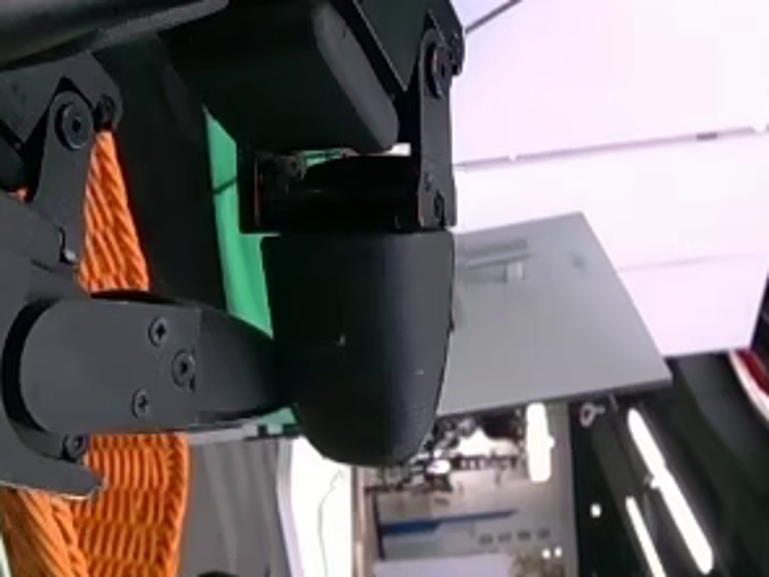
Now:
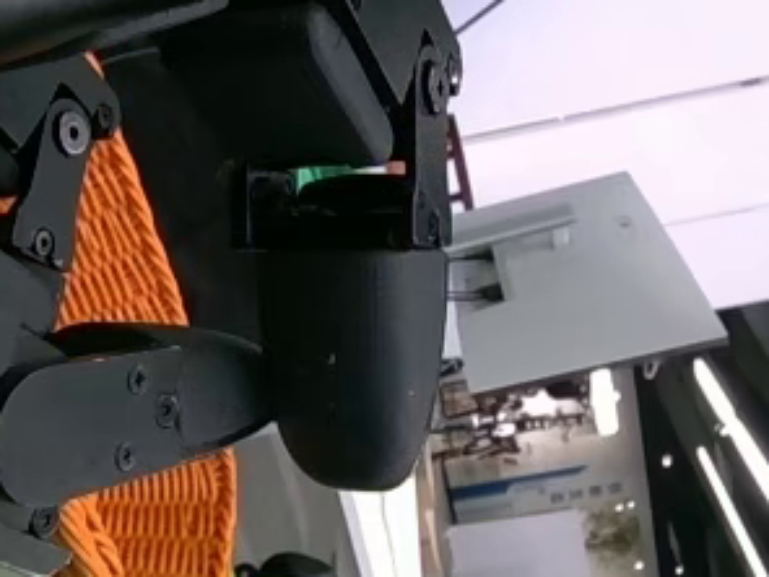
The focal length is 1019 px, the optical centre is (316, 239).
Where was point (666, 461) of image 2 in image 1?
[595, 510]
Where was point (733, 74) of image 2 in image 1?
[688, 127]
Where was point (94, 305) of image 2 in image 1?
hidden
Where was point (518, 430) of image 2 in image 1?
[452, 468]
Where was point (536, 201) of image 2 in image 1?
[492, 234]
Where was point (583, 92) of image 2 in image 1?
[543, 132]
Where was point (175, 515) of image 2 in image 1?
[124, 501]
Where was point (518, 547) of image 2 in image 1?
out of view
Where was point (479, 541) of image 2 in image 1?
out of view
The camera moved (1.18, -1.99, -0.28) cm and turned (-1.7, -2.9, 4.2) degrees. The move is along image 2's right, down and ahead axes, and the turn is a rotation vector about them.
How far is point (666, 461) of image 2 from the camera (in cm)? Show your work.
In image 1: (595, 510)
Lens distortion: small
With the camera's turn undone = (595, 510) rotated by (1.7, 2.9, -4.2) degrees = (667, 459)
Disparity in y = 459 - 461 = -2 px, too small to triangulate
Depth ≈ 557.9 cm
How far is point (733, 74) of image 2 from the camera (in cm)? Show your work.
In image 1: (688, 127)
Lens distortion: small
With the camera's turn undone = (688, 127) rotated by (1.7, 2.9, -4.2) degrees = (739, 64)
Disparity in y = 64 - 74 = -10 px
Pixels from centre = 64 - 239 = -175 px
Depth = (focal length * move down - pixels from centre * move ahead) / disparity = (1019 * (-1.99) - (-175) * (-0.28)) / (-10) = (-2027.81 - 49) / (-10) = -2076.81 / (-10) = 207.7 cm
